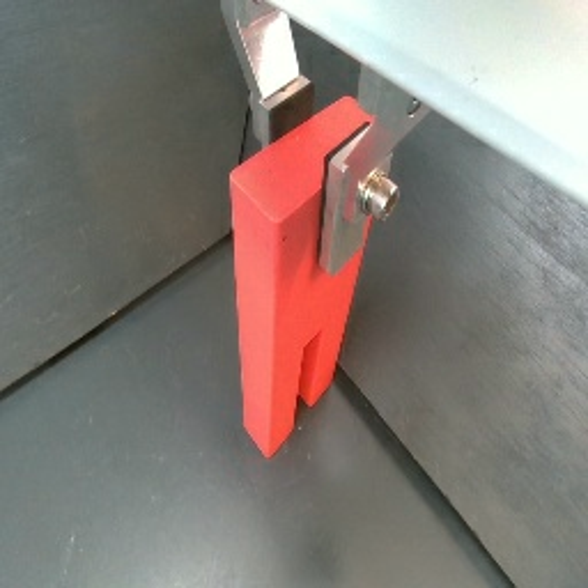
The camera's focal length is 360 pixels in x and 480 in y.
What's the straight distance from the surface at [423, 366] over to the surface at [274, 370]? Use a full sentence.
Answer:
The Euclidean distance from the surface at [423, 366] to the surface at [274, 370] measures 10.3 cm.
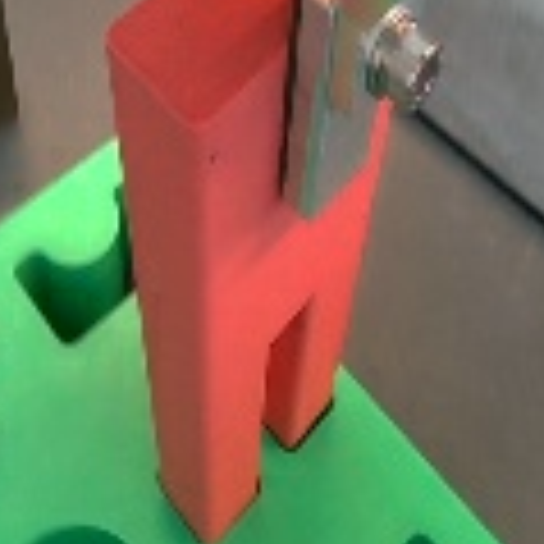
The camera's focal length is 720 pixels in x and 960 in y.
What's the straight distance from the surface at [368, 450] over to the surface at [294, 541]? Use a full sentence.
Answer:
The Euclidean distance from the surface at [368, 450] to the surface at [294, 541] measures 3.8 cm.
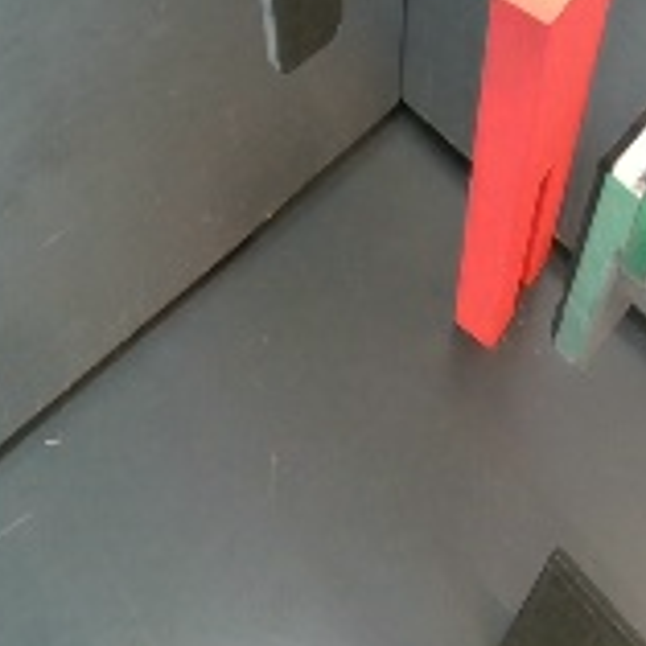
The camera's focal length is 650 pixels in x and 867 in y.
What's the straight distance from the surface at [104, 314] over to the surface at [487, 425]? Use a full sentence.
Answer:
The Euclidean distance from the surface at [104, 314] to the surface at [487, 425] measures 19.6 cm.
